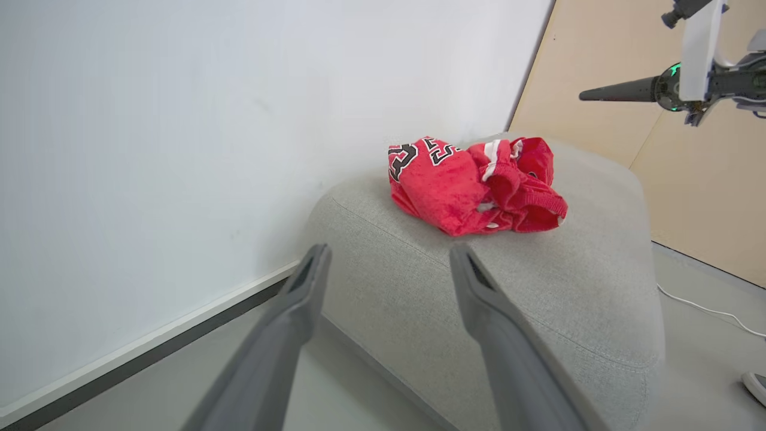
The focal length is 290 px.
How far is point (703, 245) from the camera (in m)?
1.192
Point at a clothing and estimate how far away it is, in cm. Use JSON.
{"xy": [477, 190], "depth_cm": 39.2}
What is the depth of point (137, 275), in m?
0.436
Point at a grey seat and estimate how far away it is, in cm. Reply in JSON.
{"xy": [573, 271], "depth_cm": 38.2}
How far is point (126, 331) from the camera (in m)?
0.458
